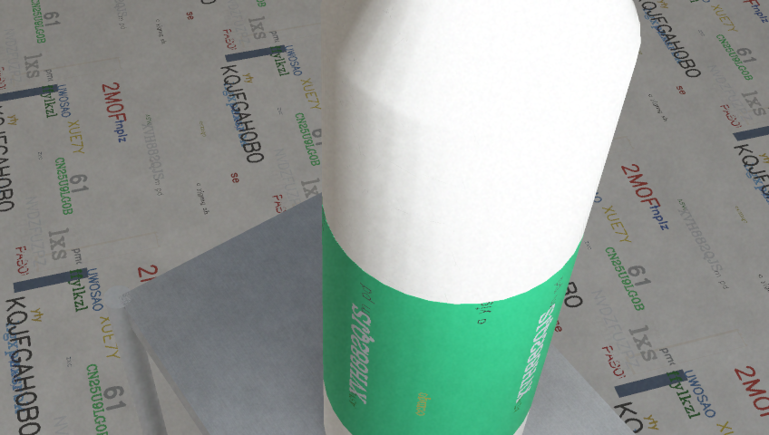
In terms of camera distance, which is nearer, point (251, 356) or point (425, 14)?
point (425, 14)

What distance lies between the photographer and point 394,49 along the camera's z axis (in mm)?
273

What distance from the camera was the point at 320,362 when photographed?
1.634ft

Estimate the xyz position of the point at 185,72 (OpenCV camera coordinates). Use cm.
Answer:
(-25.0, -18.3, 137.3)

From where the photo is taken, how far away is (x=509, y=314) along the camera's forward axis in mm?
346

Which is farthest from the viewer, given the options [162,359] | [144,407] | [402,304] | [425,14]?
[144,407]

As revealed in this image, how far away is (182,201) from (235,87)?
0.189m

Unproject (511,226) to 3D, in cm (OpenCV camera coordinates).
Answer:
(3.5, 0.2, 30.6)

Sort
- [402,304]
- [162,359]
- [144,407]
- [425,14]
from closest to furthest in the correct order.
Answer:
1. [425,14]
2. [402,304]
3. [162,359]
4. [144,407]

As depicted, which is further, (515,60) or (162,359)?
(162,359)

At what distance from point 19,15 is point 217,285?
1028 mm

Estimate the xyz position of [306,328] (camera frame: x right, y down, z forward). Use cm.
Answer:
(-3.6, 5.2, 50.9)

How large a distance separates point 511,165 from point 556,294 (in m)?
0.087

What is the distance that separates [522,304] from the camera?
1.128ft

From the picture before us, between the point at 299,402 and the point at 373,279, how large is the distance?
161 millimetres

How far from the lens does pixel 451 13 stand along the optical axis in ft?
0.863

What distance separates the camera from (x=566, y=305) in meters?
1.179

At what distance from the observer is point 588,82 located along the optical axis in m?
0.277

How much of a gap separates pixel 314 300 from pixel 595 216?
0.789 metres

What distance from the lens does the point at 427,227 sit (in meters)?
0.308

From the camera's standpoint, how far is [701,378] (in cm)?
113.1

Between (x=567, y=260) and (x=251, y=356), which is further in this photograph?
(x=251, y=356)

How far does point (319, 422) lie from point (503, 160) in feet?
0.757
